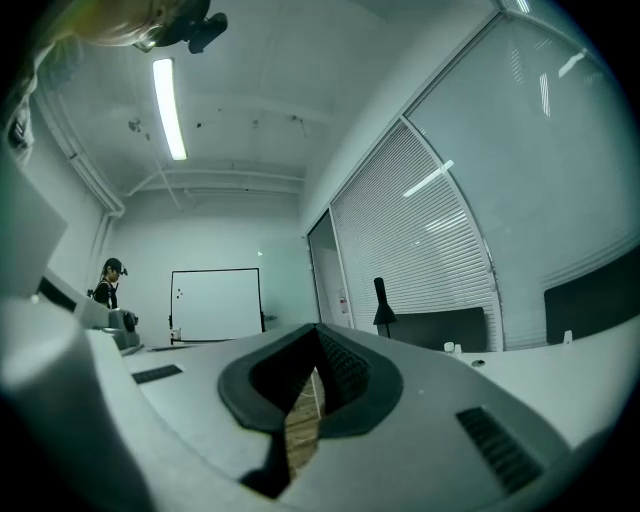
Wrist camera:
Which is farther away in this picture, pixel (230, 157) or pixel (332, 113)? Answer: Pixel (230, 157) is more distant.
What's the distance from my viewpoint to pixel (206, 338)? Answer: About 1.42 m from the camera.
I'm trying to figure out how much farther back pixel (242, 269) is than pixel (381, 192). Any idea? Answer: 0.67 m.
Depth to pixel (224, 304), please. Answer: Its depth is about 1.63 m.
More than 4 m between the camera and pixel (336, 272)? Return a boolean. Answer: false
